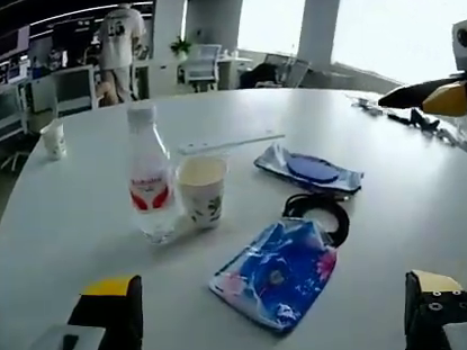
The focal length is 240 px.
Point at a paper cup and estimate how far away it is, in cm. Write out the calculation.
Pixel: (201, 173)
Edges: (201, 156), (201, 227)
Span in pixels = 227 - 156 = 71 px
True span ~ 9.9 cm
Distance = focal length * true span / span in pixels = 240 * 9.9 / 71 = 33.5 cm
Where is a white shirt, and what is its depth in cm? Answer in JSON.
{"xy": [122, 25], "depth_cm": 171.2}
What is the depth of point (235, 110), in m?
0.821
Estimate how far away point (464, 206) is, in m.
0.434
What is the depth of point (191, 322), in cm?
20.1
